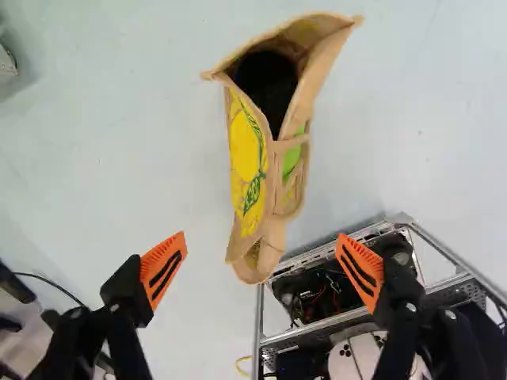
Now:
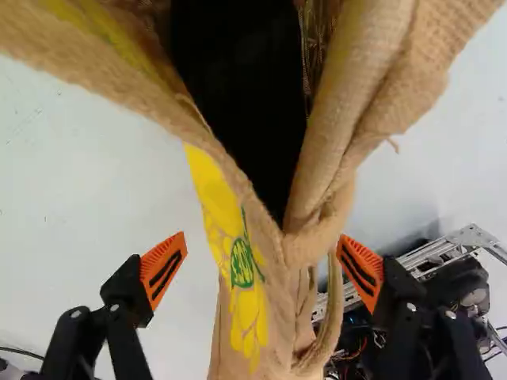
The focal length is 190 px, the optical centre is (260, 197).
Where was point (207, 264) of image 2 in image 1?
[224, 218]
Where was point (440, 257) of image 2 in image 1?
[379, 231]
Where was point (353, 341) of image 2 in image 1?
[316, 286]
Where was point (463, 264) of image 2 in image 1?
[394, 236]
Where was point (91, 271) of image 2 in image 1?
[146, 211]
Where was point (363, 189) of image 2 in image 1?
[330, 178]
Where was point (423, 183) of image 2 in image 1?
[370, 180]
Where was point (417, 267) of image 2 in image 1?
[364, 237]
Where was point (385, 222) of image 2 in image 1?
[346, 205]
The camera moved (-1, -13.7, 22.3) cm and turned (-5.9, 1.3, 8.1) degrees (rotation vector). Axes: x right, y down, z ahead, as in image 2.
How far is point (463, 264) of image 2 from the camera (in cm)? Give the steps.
In image 1: (394, 236)
Lens distortion: too large to triangulate
Depth by eye: about 38.2 cm
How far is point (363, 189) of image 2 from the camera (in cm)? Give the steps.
In image 1: (330, 178)
Lens distortion: small
With the camera's turn undone = (330, 178) rotated by (5.9, -1.3, -8.1) degrees = (322, 149)
Disparity in x = 322 - 363 = -41 px
Pixels from centre = 322 - 260 = 62 px
Depth = (focal length * move right - pixels from centre * move ahead) / disparity = (190 * (-1) - 62 * 22.3) / (-41) = (-190 - 1382.6) / (-41) = -1572.6 / (-41) = 38.4 cm
